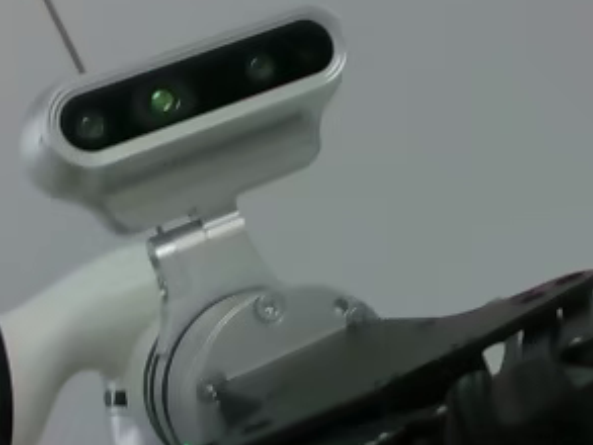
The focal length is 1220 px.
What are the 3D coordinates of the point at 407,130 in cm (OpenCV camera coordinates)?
(7.4, -6.2, 81.7)

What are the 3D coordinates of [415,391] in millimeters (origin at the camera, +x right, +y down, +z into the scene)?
(26, 37, 265)

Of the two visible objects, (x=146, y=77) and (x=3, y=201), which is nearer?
(x=146, y=77)

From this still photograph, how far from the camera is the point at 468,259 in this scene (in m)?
0.83

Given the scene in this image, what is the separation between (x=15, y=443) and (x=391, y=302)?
1.482 feet

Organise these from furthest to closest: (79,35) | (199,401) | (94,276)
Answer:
(79,35)
(94,276)
(199,401)

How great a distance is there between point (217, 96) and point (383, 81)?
0.48 m

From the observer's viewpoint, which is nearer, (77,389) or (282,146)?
(282,146)

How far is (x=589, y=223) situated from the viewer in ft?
2.76

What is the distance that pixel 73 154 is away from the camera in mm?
334

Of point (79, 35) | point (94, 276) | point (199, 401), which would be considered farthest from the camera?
point (79, 35)

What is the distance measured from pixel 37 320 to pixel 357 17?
44.5cm

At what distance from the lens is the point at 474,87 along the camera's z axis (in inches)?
32.20

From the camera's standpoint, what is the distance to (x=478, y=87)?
818 mm

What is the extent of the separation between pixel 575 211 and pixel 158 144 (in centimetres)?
55.0

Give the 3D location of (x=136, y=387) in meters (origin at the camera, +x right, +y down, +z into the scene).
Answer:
(-0.050, 0.051, 0.383)

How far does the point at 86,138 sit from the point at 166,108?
2.3 centimetres

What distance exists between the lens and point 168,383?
352 millimetres

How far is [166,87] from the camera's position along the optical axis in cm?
34.0

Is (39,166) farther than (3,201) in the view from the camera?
No

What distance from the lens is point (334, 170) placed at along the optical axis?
815 millimetres

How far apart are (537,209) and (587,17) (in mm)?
134

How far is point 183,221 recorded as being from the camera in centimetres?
36.1
